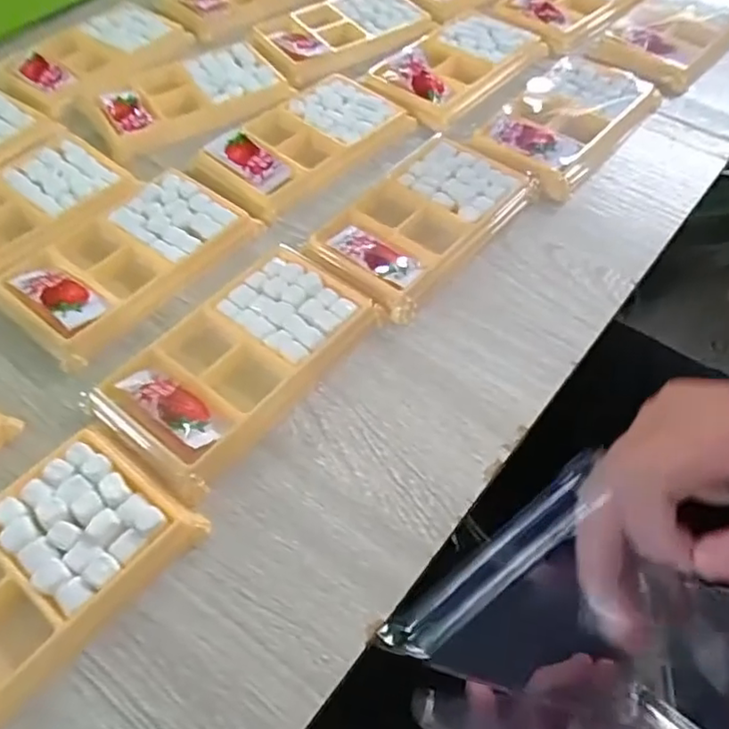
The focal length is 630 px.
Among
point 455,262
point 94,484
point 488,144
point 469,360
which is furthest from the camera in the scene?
point 488,144

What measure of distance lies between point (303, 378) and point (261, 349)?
0.084 feet

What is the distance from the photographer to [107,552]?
9.84 inches

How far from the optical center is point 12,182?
386 millimetres

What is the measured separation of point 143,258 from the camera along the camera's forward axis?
0.353 m

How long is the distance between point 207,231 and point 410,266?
0.118m

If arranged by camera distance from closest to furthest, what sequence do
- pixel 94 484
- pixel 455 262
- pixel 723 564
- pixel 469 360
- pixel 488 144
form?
1. pixel 723 564
2. pixel 94 484
3. pixel 469 360
4. pixel 455 262
5. pixel 488 144

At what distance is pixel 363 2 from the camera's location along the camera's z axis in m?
0.524

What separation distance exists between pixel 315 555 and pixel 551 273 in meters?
0.203

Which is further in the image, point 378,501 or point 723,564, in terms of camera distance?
point 378,501

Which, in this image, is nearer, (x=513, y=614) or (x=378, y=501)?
(x=378, y=501)

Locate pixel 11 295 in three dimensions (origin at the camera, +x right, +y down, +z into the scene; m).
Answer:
(-0.185, -0.036, 0.331)

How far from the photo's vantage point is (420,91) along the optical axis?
1.466 ft

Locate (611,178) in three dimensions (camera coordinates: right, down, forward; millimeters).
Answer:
(153, -115, 395)

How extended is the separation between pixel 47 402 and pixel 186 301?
0.086m

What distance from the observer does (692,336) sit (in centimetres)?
83.2

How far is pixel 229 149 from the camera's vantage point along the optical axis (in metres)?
0.399

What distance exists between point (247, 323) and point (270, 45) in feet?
0.903

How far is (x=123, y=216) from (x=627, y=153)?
0.317m

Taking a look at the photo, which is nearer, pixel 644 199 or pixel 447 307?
pixel 447 307

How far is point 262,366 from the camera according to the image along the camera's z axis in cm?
30.7

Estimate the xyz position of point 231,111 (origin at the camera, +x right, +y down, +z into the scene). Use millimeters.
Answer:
(-93, -175, 442)

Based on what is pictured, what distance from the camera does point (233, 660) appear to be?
0.237 m
